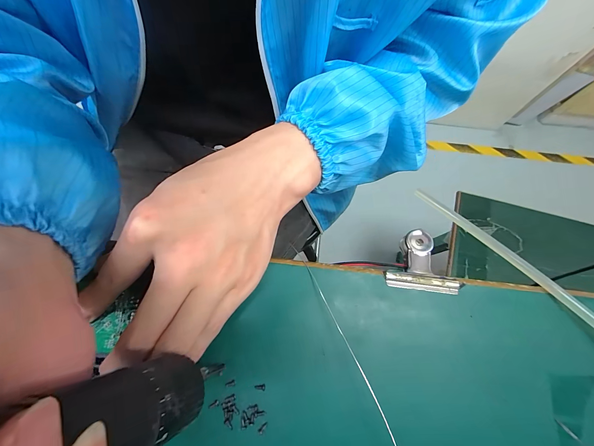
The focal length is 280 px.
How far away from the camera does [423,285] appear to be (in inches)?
7.72

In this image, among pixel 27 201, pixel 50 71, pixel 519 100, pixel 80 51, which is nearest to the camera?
pixel 27 201

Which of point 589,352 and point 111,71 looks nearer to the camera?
point 589,352

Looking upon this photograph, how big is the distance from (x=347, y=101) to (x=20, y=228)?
19.0 cm

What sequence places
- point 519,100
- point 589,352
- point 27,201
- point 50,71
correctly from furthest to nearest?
1. point 519,100
2. point 50,71
3. point 589,352
4. point 27,201

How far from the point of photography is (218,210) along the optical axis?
161 mm

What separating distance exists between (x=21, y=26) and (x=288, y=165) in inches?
8.52

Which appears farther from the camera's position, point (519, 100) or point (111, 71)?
point (519, 100)

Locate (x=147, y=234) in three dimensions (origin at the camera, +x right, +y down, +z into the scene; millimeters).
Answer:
(-76, 6, 142)

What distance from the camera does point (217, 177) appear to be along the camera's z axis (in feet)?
0.553

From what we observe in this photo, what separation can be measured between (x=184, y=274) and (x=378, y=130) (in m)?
0.160

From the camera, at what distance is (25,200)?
13.0 cm

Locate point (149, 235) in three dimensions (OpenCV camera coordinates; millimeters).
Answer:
(-75, 6, 143)

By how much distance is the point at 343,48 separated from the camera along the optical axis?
0.787 ft

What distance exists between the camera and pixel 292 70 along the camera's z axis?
24.5 cm

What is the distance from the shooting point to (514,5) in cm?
23.7

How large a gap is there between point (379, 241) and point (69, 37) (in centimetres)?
148.0

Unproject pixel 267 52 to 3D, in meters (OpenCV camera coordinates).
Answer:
(-0.023, -0.137, 0.226)

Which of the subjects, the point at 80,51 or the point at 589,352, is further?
the point at 80,51

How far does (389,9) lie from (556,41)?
38.30 inches

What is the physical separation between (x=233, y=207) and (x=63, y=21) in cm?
21.9

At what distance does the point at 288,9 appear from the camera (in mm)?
202

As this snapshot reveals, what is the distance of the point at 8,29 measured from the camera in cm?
19.5
